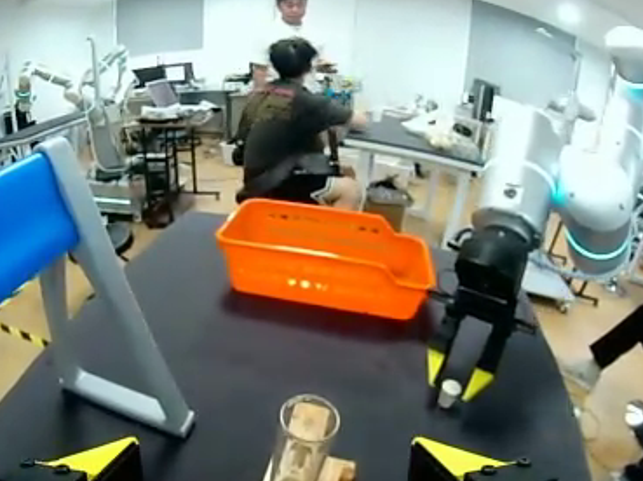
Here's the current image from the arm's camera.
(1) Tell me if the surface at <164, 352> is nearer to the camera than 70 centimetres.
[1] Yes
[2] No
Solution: [1]
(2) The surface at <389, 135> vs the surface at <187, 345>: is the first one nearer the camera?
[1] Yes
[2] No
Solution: [2]
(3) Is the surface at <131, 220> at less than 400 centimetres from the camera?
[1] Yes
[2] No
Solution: [1]
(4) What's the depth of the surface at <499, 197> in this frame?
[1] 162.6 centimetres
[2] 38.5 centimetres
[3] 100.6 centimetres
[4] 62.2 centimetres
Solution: [2]
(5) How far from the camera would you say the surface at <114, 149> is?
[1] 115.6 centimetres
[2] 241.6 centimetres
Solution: [2]
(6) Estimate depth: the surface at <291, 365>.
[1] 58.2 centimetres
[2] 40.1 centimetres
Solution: [2]
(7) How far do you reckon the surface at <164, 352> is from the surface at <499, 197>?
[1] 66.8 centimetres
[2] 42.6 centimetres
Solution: [2]
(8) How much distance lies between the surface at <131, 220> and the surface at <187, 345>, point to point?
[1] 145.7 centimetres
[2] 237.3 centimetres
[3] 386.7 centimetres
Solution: [2]
